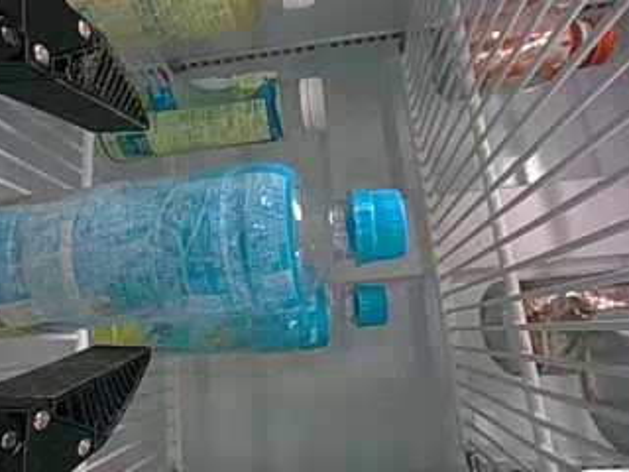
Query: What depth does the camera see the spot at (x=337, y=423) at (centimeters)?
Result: Along the camera's viewing axis, the spot at (x=337, y=423) is 43.8 centimetres out.
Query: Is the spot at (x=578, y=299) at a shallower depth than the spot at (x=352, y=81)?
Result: Yes
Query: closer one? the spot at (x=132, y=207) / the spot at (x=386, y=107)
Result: Weighing the spot at (x=132, y=207) against the spot at (x=386, y=107) for camera distance, the nearer is the spot at (x=132, y=207).
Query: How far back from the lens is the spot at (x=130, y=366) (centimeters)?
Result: The camera's distance to the spot at (x=130, y=366) comes out to 15.3 centimetres.
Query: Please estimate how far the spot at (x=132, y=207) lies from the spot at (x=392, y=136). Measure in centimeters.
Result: Straight-line distance, the spot at (x=132, y=207) to the spot at (x=392, y=136): 37.6 centimetres.
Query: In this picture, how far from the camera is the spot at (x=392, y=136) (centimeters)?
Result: The distance between the lens and the spot at (x=392, y=136) is 49.0 centimetres.
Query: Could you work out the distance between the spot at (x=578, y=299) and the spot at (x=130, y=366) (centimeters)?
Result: The distance of the spot at (x=578, y=299) from the spot at (x=130, y=366) is about 27.2 centimetres.
